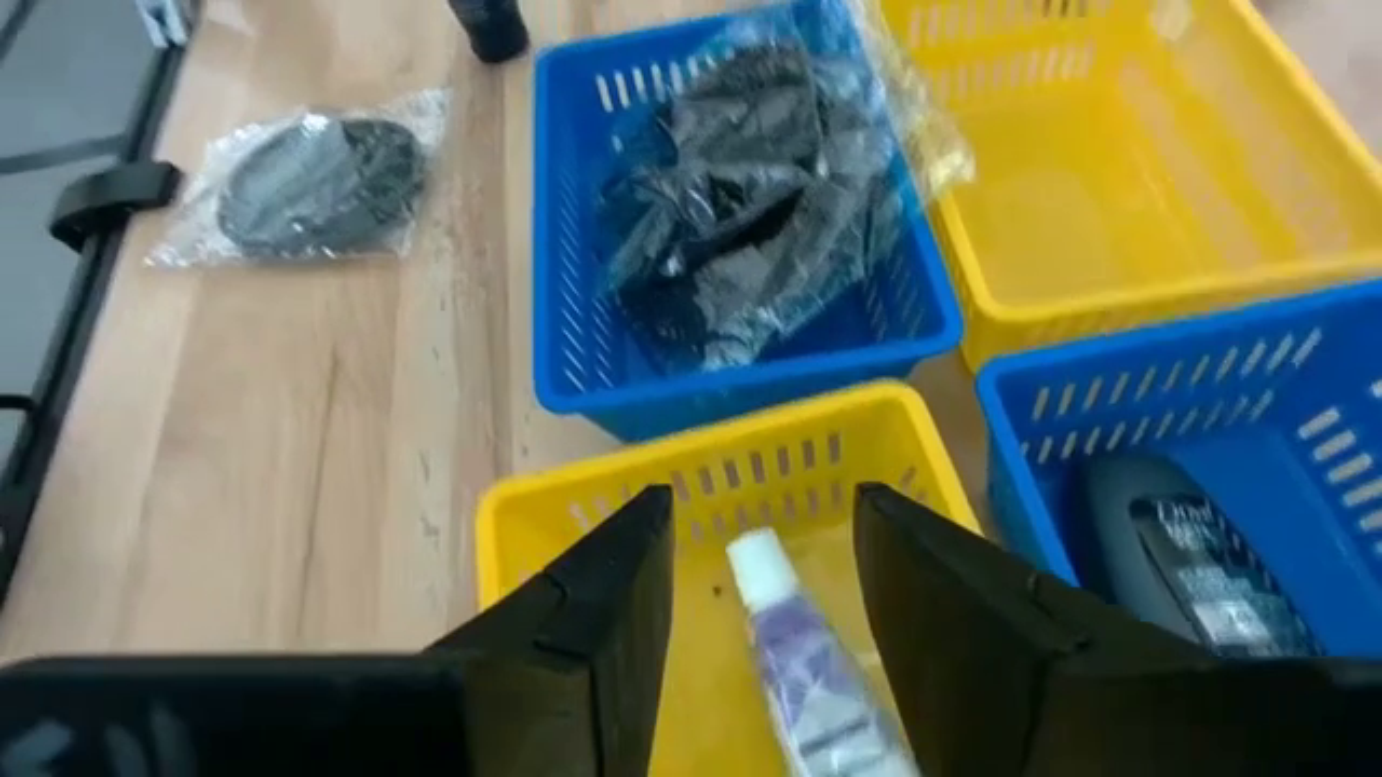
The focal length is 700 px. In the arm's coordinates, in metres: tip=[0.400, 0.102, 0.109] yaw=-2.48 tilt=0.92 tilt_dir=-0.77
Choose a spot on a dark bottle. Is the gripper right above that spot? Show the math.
Dark bottle: at (1175, 551)
Where the gripper would land: (793, 628)
Error right in the picture ≈ 0.093 m
Error up in the picture ≈ 0.012 m
Picture right, in the arm's axes = (cos(yaw), sin(yaw)) = (cos(-2.48), sin(-2.48)) = (-0.789, -0.614)
Picture up, in the arm's axes = (-sin(yaw), cos(yaw)) = (0.614, -0.789)
Move = error right · picture right + error up · picture up = 0.093 · (-0.789, -0.614) + 0.012 · (0.614, -0.789) = (-0.066, -0.067) m
Target = tip + move = (0.400, 0.102) + (-0.066, -0.067) = (0.334, 0.035) m
Distance to move = √((-0.066)² + (-0.067)²) = 0.094 m
Lined up (within 0.02 m)? 0.094 ≥ 0.02, so no
